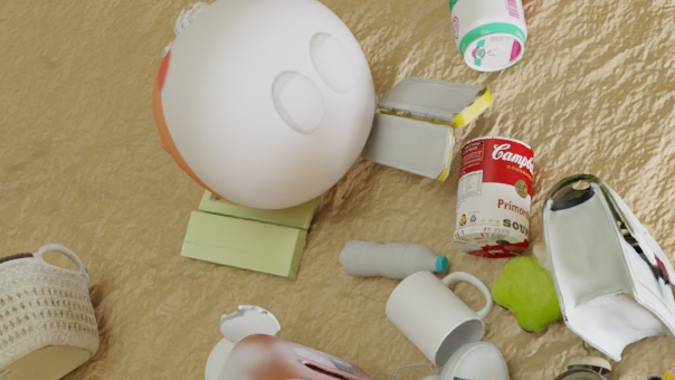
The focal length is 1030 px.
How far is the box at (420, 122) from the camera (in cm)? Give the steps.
Edge pixels: (363, 157), (491, 94)
True size ≈ 17.3 cm
Size in pixels = √((491 − 363)² + (157 − 94)²) = 143 px
Distance = focal length × true size / size in pixels = 1030 × 17.3 / 143 = 124.6 cm
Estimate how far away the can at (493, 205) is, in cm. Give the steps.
Edge pixels: (500, 136), (490, 258)
True size ≈ 14.0 cm
Size in pixels = √((500 − 490)² + (258 − 136)²) = 122 px
Distance = focal length × true size / size in pixels = 1030 × 14.0 / 122 = 118.2 cm
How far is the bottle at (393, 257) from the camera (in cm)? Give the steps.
Edge pixels: (339, 258), (448, 263)
True size ≈ 13.2 cm
Size in pixels = √((448 − 339)² + (263 − 258)²) = 109 px
Distance = focal length × true size / size in pixels = 1030 × 13.2 / 109 = 124.7 cm
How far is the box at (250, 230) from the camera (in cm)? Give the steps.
Edge pixels: (189, 217), (306, 239)
True size ≈ 15.8 cm
Size in pixels = √((306 − 189)² + (239 − 217)²) = 119 px
Distance = focal length × true size / size in pixels = 1030 × 15.8 / 119 = 136.8 cm
